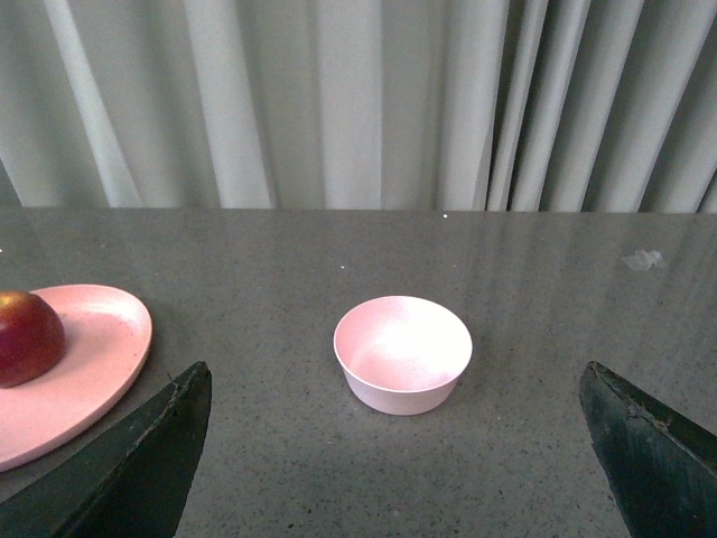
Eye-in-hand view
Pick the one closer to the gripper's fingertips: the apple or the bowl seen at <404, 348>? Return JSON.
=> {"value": "bowl"}
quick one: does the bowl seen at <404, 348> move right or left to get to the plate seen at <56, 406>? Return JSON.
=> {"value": "left"}
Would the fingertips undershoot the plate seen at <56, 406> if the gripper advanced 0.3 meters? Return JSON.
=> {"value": false}
